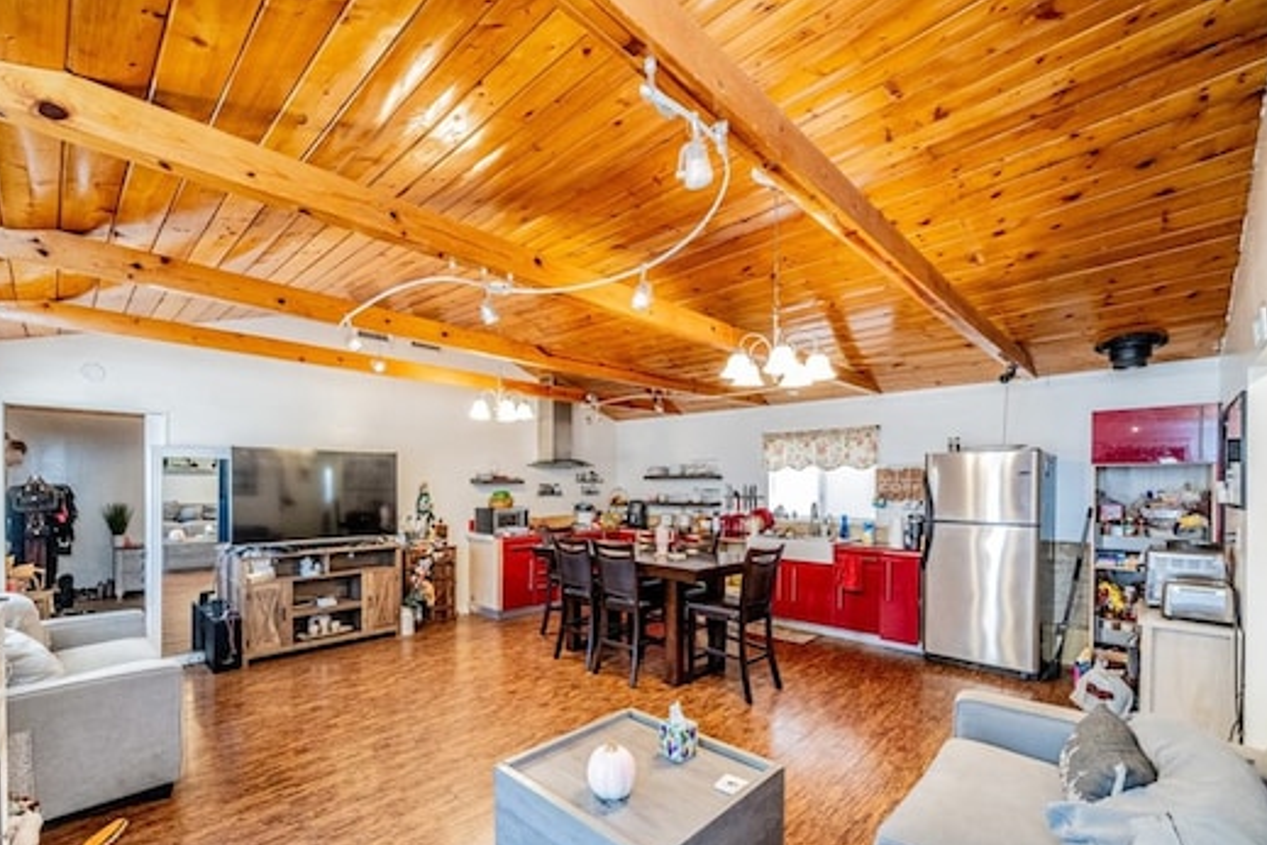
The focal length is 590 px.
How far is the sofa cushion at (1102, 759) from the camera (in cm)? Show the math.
Edge pixels: (1059, 768), (1156, 768)
Real size: about 27.5 cm
Size in the image = 1156 - 1059 = 97 px
Distance from the camera = focal length * real size / size in the image = 590 * 27.5 / 97 = 167.3 cm
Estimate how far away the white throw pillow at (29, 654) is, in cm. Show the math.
Edge pixels: (6, 666), (62, 666)
Real size: about 23.9 cm
Size in the image = 62 - 6 = 56 px
Distance from the camera = focal length * real size / size in the image = 590 * 23.9 / 56 = 251.8 cm
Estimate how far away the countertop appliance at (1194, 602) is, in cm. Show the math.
Edge pixels: (1161, 596), (1235, 604)
Real size: about 35.4 cm
Size in the image = sqrt((1235 - 1161)^2 + (604 - 596)^2) = 74 px
Distance from the camera = focal length * real size / size in the image = 590 * 35.4 / 74 = 282.2 cm
